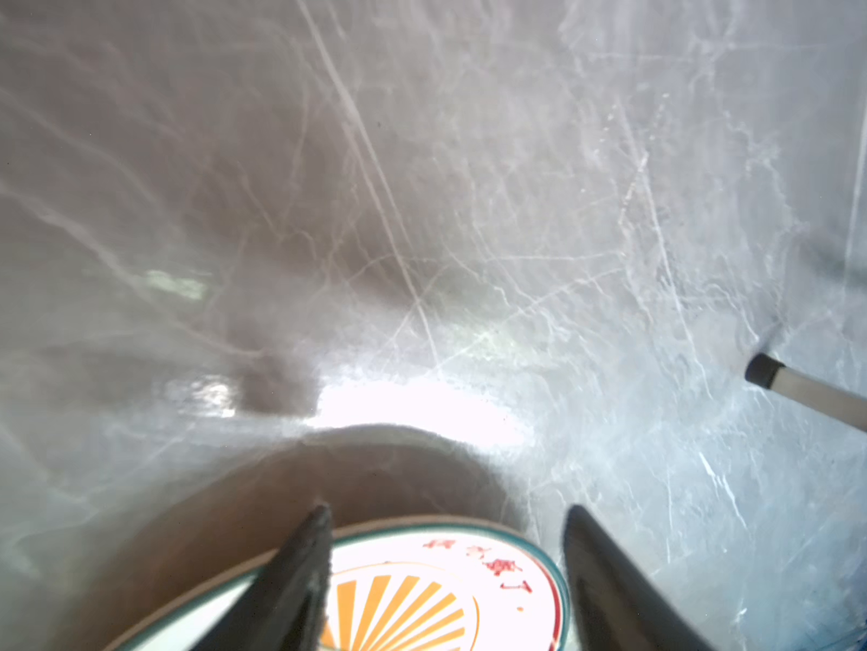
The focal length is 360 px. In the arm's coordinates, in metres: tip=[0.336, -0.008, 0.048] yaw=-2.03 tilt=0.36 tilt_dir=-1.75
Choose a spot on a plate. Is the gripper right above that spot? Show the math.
Plate: pixel (437, 592)
Where the gripper would land: (407, 431)
Gap right in the image ≈ 0.008 m
Gap up in the image ≈ -0.073 m
Image right, in the arm's axes = (cos(yaw), sin(yaw)) = (cos(-2.03), sin(-2.03)) = (-0.443, -0.896)
Image up, in the arm's axes = (-sin(yaw), cos(yaw)) = (0.896, -0.443)
Move = gap right × image right + gap up × image up = 0.008 × (-0.443, -0.896) + (-0.073) × (0.896, -0.443) = (-0.069, 0.025) m
Goal = tip + move = (0.336, -0.008) + (-0.069, 0.025) = (0.267, 0.017) m
Length of the move = √((-0.069)² + 0.025²) = 0.073 m
Lined up (within 0.02 m)? 0.073 ≥ 0.02, so no
